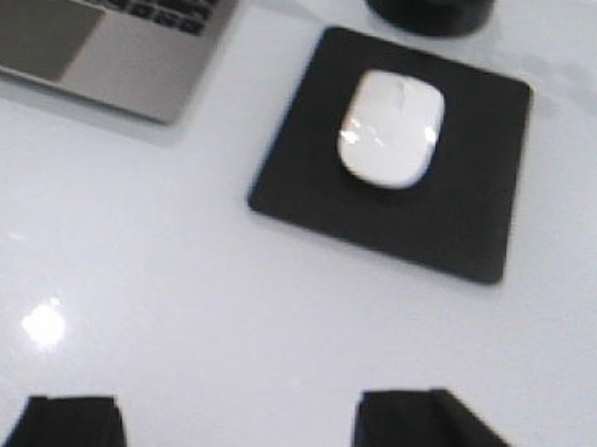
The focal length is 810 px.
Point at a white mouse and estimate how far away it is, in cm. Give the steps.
Pixel: (388, 131)
Opposite edges: (346, 115), (435, 144)
Apparent size = √((435 − 346)² + (144 − 115)²) = 94 px
Actual size ≈ 6.0 cm
Distance from the camera = focal length × actual size / apparent size = 810 × 6.0 / 94 = 51.7 cm
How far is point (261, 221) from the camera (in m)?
0.498
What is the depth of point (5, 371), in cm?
41.4
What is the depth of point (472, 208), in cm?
52.6
